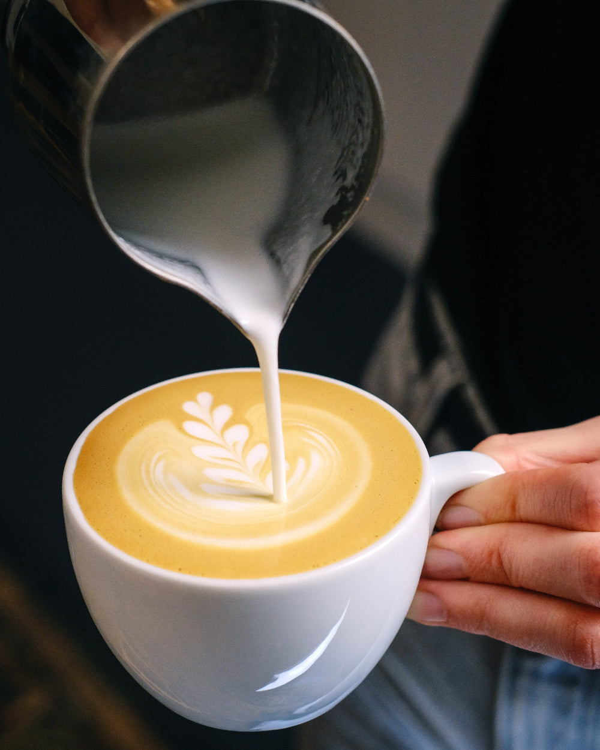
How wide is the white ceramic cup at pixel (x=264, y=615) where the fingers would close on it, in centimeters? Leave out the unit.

9.9

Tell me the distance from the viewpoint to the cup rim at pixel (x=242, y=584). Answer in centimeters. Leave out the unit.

28.0

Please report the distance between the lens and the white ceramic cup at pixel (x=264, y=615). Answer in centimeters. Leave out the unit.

28.3

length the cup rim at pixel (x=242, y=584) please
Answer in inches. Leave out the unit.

3.9

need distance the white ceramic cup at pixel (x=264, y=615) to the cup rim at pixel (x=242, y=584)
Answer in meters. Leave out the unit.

0.011

